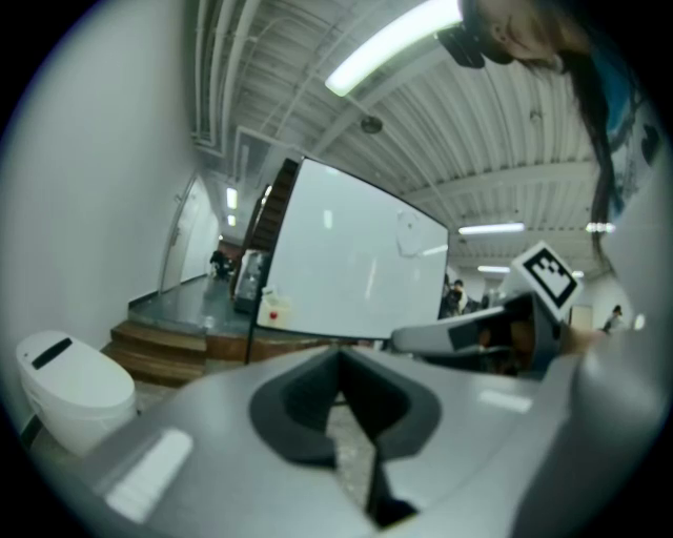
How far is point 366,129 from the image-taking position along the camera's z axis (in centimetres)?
122.6

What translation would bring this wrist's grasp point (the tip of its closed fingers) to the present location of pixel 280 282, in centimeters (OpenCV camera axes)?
(-27.9, 1.2, 59.8)

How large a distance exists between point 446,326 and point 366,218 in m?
0.84

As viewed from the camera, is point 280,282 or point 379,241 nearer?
point 280,282

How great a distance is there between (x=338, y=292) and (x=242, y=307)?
242.3cm

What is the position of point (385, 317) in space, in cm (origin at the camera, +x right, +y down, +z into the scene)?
(27.8, 29.9, 90.4)

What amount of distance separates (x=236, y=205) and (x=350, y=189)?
429.1 centimetres

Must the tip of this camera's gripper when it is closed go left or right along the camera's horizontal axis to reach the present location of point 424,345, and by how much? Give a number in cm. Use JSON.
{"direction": "right", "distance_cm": 6.3}

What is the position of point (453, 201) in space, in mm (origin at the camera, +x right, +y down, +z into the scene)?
(2133, -1244, 2442)

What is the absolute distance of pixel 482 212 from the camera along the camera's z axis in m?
2.44

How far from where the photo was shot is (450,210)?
2715 mm

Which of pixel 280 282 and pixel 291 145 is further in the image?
pixel 291 145

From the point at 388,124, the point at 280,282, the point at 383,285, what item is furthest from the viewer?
the point at 388,124

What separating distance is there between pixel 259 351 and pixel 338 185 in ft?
6.22

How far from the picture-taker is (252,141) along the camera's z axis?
1.75 metres

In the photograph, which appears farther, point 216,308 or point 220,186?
point 220,186

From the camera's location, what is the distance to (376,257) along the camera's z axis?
35.27 inches

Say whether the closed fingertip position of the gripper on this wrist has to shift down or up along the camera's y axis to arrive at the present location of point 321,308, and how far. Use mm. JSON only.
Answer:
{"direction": "down", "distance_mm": 148}

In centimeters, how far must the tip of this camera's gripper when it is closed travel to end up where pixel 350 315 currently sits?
74.6

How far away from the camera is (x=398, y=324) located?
3.073 feet

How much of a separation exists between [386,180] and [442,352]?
3039 mm

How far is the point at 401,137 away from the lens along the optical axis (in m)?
1.56

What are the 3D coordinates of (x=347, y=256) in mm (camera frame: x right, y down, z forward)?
(46, -59, 831)

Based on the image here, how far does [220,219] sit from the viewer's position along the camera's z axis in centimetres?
420.4

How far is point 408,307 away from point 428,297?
0.685 feet

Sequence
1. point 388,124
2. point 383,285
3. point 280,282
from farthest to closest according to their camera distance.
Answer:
1. point 388,124
2. point 383,285
3. point 280,282

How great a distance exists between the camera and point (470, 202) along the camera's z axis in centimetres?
230.3
